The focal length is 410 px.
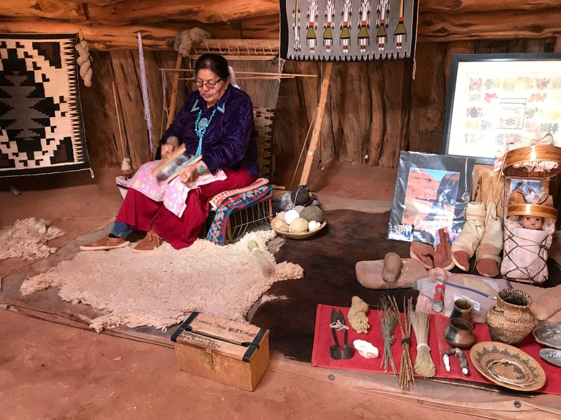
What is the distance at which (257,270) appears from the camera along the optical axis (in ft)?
8.54

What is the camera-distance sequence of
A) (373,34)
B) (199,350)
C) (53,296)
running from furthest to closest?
(373,34) > (53,296) > (199,350)

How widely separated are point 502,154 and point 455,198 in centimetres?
41

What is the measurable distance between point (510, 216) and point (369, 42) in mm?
1522

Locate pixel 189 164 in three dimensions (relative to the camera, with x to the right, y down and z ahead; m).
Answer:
(-0.64, -0.32, 2.85)

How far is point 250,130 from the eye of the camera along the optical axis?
3018 millimetres

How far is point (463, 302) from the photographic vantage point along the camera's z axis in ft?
6.57

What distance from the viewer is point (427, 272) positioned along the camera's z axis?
2525mm

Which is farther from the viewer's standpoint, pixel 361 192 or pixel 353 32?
pixel 361 192

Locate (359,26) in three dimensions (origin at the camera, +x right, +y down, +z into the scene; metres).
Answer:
(0.56, -1.30, 2.90)

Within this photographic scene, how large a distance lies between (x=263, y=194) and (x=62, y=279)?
147 cm

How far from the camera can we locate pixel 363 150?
14.5ft

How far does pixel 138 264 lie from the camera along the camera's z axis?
8.98 ft

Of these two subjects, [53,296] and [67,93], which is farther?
[67,93]

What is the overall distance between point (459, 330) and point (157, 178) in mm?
2065

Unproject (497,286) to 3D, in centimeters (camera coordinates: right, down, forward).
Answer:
(124, 44, 235)

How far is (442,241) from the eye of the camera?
2742 mm

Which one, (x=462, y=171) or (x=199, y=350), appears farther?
(x=462, y=171)

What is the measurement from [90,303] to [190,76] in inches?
97.2

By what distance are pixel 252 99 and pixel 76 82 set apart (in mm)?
1624

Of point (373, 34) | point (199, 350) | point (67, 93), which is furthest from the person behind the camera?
point (67, 93)

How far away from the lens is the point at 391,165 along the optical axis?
170 inches

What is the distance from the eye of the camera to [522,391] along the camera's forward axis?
1667mm
